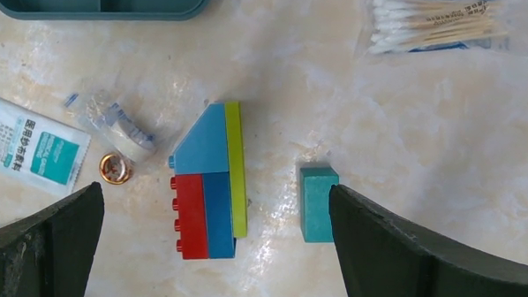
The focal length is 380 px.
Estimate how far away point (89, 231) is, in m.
0.13
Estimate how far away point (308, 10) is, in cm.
27.7
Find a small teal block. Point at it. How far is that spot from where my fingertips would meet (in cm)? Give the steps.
Where the fingertips would meet: pixel (215, 192), depth: about 14.9 cm
Small teal block: pixel (320, 178), depth: about 27.1 cm
Forward = object depth - fingertip depth = 27.1 - 14.9 = 12.2 cm
Right of the fingertips: about 7.1 cm
Down from the fingertips: about 0.7 cm
Distance = sqrt(forward^2 + right^2 + down^2) = sqrt(12.2^2 + 7.1^2 + 0.7^2) = 14.1 cm
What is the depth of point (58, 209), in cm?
11.0
